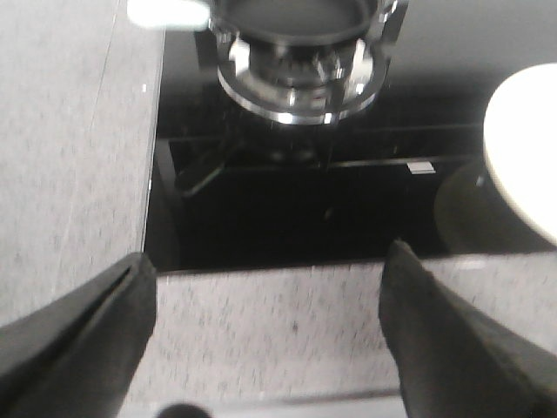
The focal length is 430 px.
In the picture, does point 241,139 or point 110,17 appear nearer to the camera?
point 241,139

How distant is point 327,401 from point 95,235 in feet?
0.69

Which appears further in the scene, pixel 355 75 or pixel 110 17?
pixel 110 17

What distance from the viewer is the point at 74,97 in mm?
429

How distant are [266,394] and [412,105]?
0.995 ft

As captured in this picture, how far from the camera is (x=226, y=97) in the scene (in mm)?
433

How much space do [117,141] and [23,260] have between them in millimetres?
129

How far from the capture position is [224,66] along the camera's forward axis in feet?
1.43

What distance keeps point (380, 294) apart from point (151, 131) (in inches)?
13.09

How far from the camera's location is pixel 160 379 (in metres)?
0.28

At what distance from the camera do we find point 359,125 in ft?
1.36

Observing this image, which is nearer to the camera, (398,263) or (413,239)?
(398,263)

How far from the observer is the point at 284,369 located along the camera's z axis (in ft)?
0.93

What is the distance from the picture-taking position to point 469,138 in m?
0.41

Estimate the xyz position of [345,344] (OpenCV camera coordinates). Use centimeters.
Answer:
(4.6, 10.6, 29.3)

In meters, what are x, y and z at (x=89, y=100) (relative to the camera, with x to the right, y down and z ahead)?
(-0.189, -0.089, 0.428)

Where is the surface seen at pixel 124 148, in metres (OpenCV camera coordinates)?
(-0.141, -0.038, 0.393)

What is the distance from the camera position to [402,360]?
0.10 m

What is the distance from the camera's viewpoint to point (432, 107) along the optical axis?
0.43 metres

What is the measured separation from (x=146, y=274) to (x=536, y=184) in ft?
1.06

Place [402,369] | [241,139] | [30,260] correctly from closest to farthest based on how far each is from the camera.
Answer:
[402,369] → [30,260] → [241,139]

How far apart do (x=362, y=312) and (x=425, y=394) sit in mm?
221

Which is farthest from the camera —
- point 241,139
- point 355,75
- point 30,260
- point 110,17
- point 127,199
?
point 110,17
